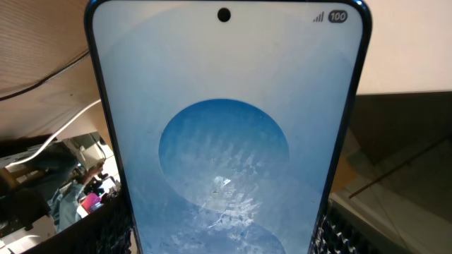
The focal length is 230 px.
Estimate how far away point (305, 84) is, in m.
0.068
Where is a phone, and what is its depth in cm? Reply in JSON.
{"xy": [228, 75], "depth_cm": 6.8}
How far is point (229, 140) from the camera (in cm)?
7.6
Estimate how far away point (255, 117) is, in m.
0.072
